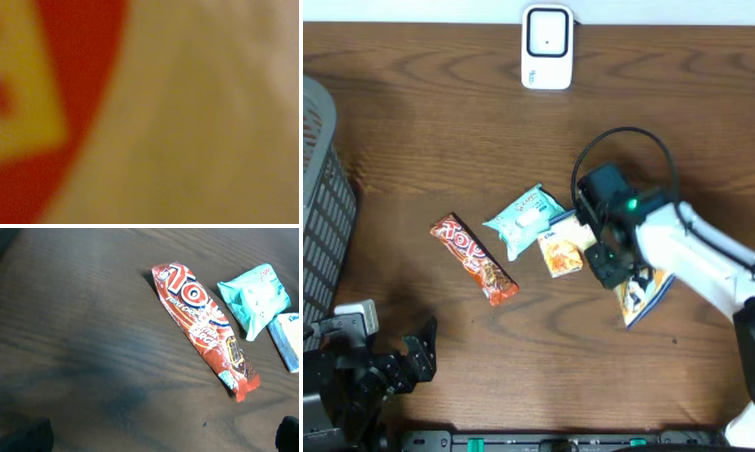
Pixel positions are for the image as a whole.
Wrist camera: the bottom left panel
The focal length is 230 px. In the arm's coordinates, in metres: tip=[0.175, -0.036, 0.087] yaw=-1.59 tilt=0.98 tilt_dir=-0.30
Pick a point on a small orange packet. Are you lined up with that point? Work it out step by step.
Small orange packet: pixel (297, 343)
Going straight down, the gripper lands at: (108, 445)
Offset right in the image ≈ 0.215 m
Offset up in the image ≈ 0.124 m
Image right, in the arm's axes = (cos(yaw), sin(yaw)) = (cos(-1.59), sin(-1.59)) = (-0.019, -1.000)
Image up, in the arm's axes = (-sin(yaw), cos(yaw)) = (1.000, -0.019)
Move = offset right · image right + offset up · image up = 0.215 · (-0.019, -1.000) + 0.124 · (1.000, -0.019) = (0.120, -0.217) m
New position = tip + move = (0.175, -0.036) + (0.120, -0.217) = (0.295, -0.253) m
Length of the move = √(0.120² + (-0.217)²) = 0.248 m
Lined up (within 0.02 m)? 0.248 ≥ 0.02, so no
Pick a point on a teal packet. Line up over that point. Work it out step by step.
Teal packet: pixel (256, 296)
Going straight down, the gripper lands at: (108, 445)
Offset right in the image ≈ 0.157 m
Offset up in the image ≈ 0.173 m
Image right, in the arm's axes = (cos(yaw), sin(yaw)) = (cos(-1.59), sin(-1.59)) = (-0.019, -1.000)
Image up, in the arm's axes = (-sin(yaw), cos(yaw)) = (1.000, -0.019)
Move = offset right · image right + offset up · image up = 0.157 · (-0.019, -1.000) + 0.173 · (1.000, -0.019) = (0.170, -0.160) m
New position = tip + move = (0.175, -0.036) + (0.170, -0.160) = (0.345, -0.196) m
Length of the move = √(0.170² + (-0.160)²) = 0.233 m
Already lined up (within 0.02 m)? 0.233 ≥ 0.02, so no
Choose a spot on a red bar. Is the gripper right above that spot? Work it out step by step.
Red bar: pixel (204, 328)
Going straight down, the gripper lands at: (108, 445)
Offset right in the image ≈ 0.081 m
Offset up in the image ≈ 0.113 m
Image right, in the arm's axes = (cos(yaw), sin(yaw)) = (cos(-1.59), sin(-1.59)) = (-0.019, -1.000)
Image up, in the arm's axes = (-sin(yaw), cos(yaw)) = (1.000, -0.019)
Move = offset right · image right + offset up · image up = 0.081 · (-0.019, -1.000) + 0.113 · (1.000, -0.019) = (0.111, -0.083) m
New position = tip + move = (0.175, -0.036) + (0.111, -0.083) = (0.286, -0.119) m
Length of the move = √(0.111² + (-0.083)²) = 0.139 m
Lined up (within 0.02 m)? 0.139 ≥ 0.02, so no
